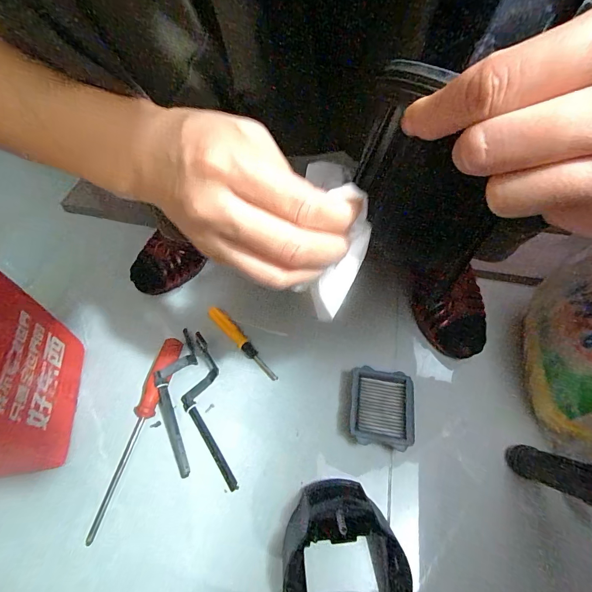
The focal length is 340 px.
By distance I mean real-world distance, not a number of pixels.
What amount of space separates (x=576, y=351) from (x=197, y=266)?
469 mm

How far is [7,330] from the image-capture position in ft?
1.031

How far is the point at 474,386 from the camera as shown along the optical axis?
22.84 inches

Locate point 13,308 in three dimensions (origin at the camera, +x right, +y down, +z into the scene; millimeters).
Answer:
(-271, 12, 329)

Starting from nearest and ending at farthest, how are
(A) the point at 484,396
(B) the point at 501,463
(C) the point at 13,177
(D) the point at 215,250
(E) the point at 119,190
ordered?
1. (D) the point at 215,250
2. (E) the point at 119,190
3. (B) the point at 501,463
4. (A) the point at 484,396
5. (C) the point at 13,177

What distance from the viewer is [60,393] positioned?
382 mm

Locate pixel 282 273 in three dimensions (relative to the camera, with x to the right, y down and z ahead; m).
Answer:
(-0.007, -0.012, 0.173)

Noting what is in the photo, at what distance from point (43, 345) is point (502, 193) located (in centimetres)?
42.9

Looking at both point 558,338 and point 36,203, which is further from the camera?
point 36,203

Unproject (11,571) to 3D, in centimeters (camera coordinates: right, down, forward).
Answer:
(-27.7, 26.8, 33.4)

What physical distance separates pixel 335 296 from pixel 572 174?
120mm

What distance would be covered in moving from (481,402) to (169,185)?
58.2 centimetres

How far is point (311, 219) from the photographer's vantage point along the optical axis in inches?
6.19

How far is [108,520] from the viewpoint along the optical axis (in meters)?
0.354

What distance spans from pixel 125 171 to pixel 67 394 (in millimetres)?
319

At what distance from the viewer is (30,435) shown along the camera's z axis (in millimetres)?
331

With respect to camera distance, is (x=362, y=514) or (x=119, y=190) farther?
(x=362, y=514)

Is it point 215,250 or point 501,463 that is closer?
point 215,250

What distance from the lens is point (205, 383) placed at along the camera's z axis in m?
0.429

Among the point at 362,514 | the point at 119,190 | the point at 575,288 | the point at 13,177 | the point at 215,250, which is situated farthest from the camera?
the point at 13,177

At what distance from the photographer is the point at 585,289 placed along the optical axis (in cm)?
34.2

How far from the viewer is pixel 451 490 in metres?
0.543

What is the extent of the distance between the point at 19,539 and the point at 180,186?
1.381ft
